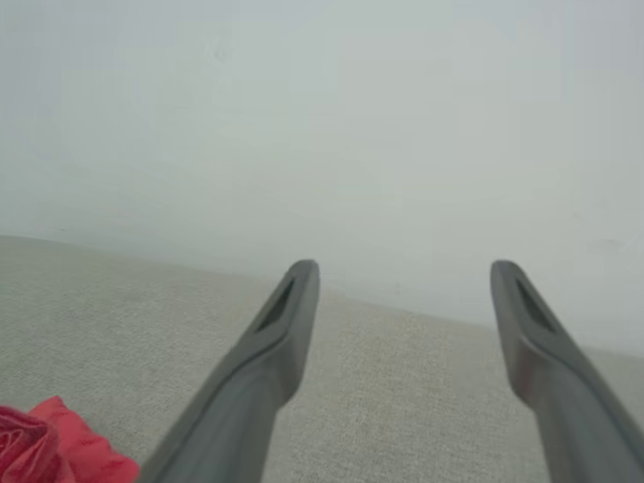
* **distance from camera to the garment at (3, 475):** 22.8 cm
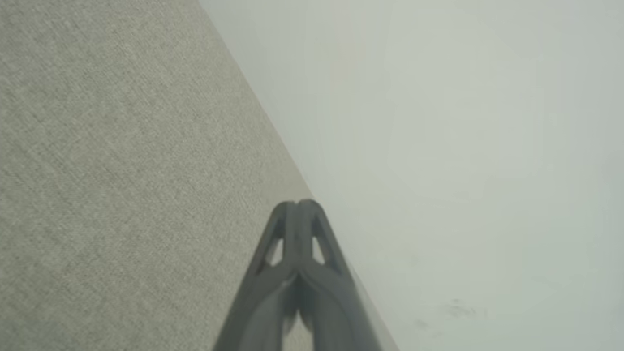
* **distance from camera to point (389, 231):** 78.8 cm
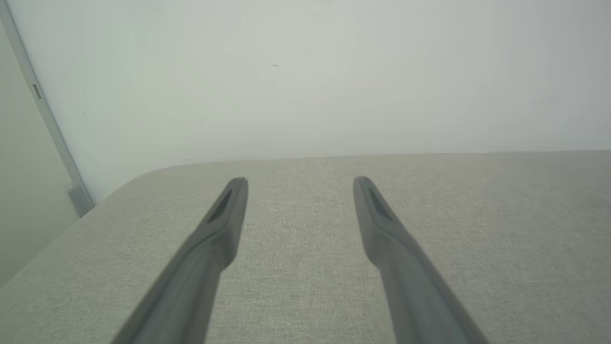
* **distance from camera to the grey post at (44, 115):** 68.8 cm
